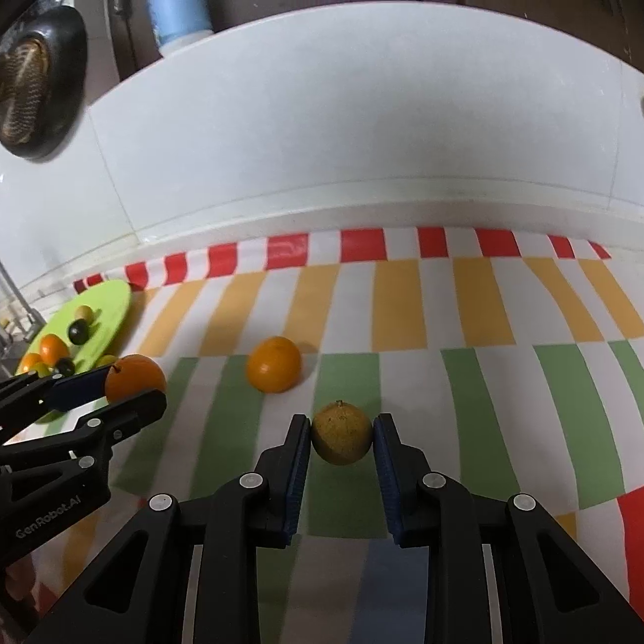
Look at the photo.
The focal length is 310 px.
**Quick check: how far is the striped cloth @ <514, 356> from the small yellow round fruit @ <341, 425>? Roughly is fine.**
14 cm

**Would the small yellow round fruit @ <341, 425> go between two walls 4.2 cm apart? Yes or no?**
Yes

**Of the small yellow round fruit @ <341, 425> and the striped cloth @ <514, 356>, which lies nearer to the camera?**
The small yellow round fruit

